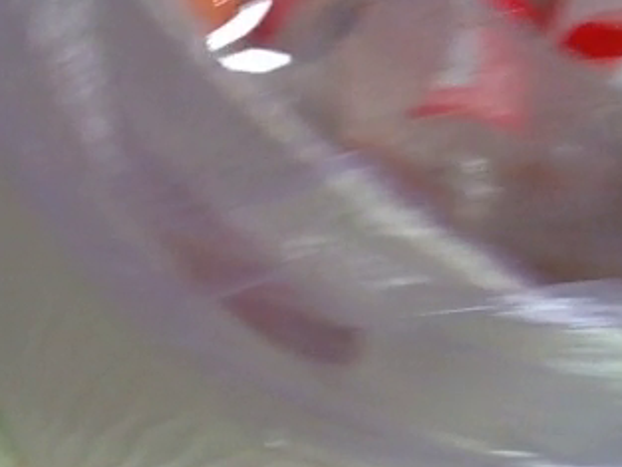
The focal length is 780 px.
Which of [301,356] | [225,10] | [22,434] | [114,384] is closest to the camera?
[301,356]

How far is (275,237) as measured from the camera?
12.7 centimetres

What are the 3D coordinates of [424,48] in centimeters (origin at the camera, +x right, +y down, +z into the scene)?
(2.7, -4.6, 20.4)

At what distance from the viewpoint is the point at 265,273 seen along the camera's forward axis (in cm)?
13.3

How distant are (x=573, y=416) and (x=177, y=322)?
0.246 feet

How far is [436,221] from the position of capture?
126 millimetres

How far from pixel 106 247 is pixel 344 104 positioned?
0.08 metres

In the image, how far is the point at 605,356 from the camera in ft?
0.43

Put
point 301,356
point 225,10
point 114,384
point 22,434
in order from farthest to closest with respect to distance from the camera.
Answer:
point 22,434 → point 114,384 → point 225,10 → point 301,356

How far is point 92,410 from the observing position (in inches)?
9.73

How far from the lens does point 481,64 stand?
0.673 feet

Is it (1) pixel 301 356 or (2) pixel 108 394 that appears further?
(2) pixel 108 394

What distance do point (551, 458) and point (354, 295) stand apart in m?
0.06

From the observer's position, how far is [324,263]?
126 millimetres

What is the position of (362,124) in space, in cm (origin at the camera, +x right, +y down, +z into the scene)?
(1.2, -2.7, 20.0)

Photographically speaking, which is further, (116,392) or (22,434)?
(22,434)

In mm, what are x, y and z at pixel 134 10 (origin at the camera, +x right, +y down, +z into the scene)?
(-28, -35, 124)

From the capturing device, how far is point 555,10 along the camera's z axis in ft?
0.94

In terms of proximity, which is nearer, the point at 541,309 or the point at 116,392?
the point at 541,309

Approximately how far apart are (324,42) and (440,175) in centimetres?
4.5

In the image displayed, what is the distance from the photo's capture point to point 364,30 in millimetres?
205
